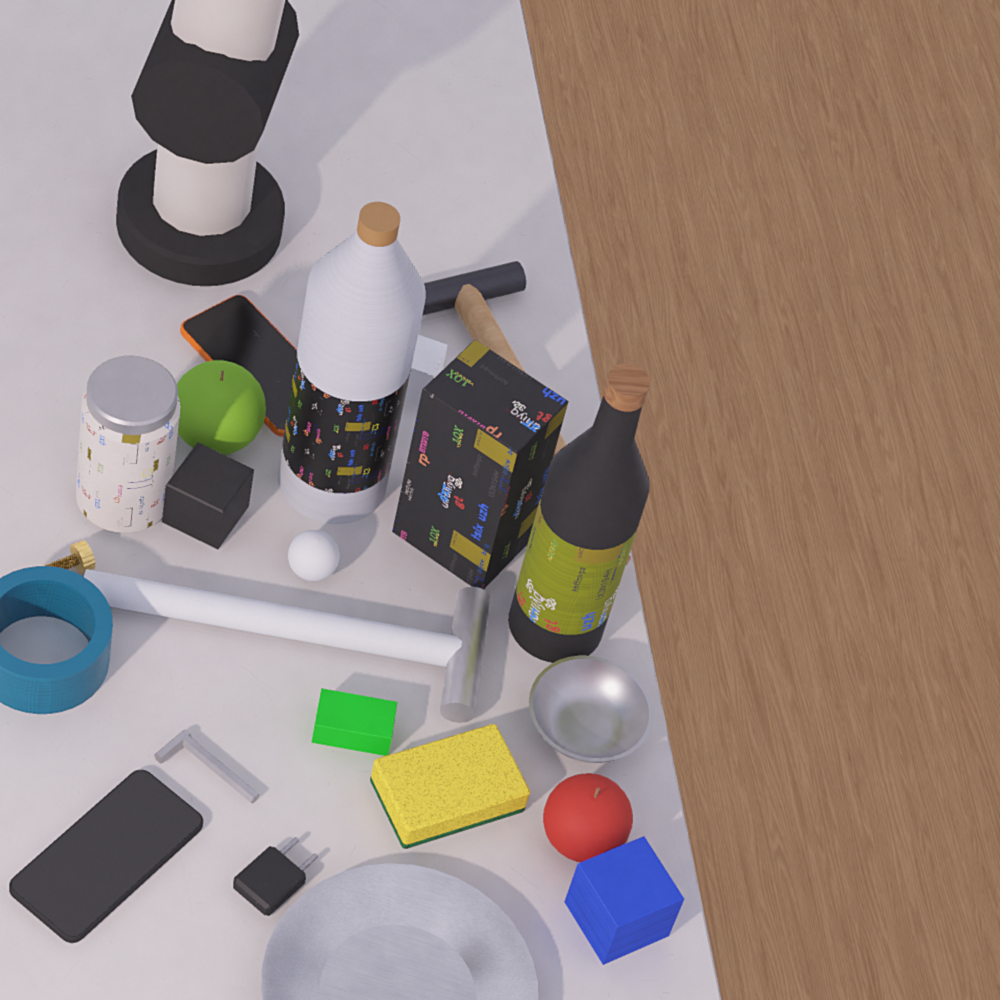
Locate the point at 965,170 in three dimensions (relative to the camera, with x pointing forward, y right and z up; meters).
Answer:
(3.912, 0.642, 0.454)

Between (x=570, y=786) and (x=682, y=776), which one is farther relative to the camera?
(x=682, y=776)

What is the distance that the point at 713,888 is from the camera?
10.323ft

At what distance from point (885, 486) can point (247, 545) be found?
1476 mm

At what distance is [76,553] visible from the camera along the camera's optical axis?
218.0cm

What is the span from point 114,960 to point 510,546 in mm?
467

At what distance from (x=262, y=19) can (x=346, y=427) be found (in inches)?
12.79

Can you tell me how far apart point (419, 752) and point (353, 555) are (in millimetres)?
206

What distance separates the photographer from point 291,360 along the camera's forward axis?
92.27 inches

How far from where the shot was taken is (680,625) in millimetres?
3360

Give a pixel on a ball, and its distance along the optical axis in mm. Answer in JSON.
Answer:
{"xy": [313, 555], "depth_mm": 2191}

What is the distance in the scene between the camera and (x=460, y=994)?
201.7 cm

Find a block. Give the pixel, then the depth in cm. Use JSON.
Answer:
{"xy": [623, 900], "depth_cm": 202.3}

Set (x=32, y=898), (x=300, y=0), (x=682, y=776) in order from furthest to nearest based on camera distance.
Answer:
1. (x=682, y=776)
2. (x=300, y=0)
3. (x=32, y=898)

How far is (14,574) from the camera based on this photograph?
2.122 m

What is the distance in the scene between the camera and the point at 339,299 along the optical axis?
2070 millimetres

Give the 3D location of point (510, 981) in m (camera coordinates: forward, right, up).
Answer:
(2.019, 0.007, -0.343)

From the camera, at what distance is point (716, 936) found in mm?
3110

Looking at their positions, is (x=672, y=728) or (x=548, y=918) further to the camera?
(x=672, y=728)
